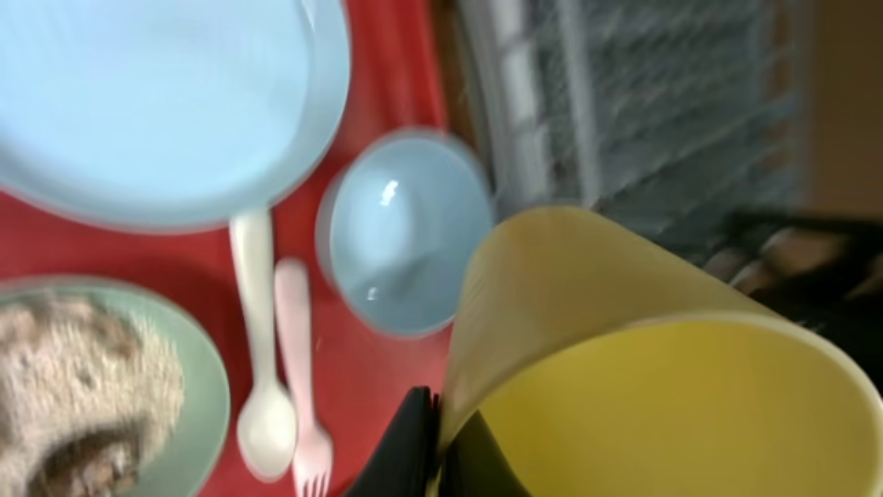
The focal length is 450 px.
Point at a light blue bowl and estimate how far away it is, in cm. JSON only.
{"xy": [406, 211], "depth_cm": 30.7}
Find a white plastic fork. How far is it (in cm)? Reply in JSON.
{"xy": [313, 453], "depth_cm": 27.6}
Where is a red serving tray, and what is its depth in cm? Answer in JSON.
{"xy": [369, 366], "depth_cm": 30.4}
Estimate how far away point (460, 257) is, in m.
0.306
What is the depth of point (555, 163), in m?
0.298
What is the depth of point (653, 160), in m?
0.477
